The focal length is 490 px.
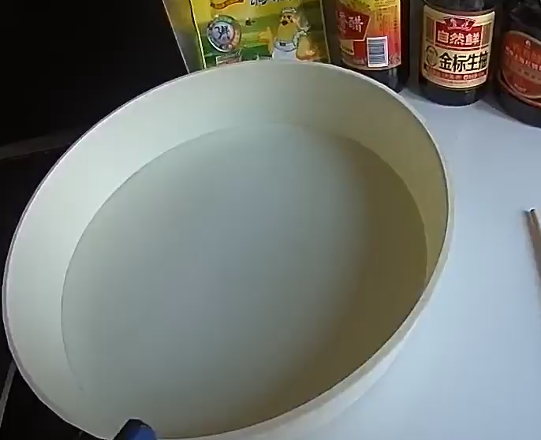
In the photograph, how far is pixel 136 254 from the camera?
0.35 m

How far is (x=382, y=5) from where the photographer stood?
359mm

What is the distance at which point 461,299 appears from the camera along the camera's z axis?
293mm

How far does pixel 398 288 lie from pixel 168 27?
0.30 meters

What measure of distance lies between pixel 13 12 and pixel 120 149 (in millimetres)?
197

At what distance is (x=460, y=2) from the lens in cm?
34.1

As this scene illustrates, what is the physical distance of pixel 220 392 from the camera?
0.867ft

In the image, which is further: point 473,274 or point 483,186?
point 483,186

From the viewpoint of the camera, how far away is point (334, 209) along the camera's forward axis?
332mm

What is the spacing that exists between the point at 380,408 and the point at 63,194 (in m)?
0.28

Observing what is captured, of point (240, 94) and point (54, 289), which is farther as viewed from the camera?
point (240, 94)

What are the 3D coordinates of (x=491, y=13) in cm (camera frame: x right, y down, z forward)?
(17.1, -17.6, 34.1)

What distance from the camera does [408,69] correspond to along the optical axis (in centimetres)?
43.1

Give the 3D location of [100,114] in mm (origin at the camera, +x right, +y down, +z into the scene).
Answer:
(-181, -114, 484)

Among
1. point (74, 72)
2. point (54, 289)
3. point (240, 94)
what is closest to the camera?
point (54, 289)

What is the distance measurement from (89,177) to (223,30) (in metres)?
0.19

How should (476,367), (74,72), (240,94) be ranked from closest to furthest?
(476,367), (240,94), (74,72)

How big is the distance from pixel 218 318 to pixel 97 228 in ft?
0.47

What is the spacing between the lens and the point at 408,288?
0.28 m

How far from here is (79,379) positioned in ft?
0.95

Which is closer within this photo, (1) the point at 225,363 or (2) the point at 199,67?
(1) the point at 225,363

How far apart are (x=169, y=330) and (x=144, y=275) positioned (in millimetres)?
51

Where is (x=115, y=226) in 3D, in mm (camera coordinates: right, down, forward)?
(-123, 3, 370)
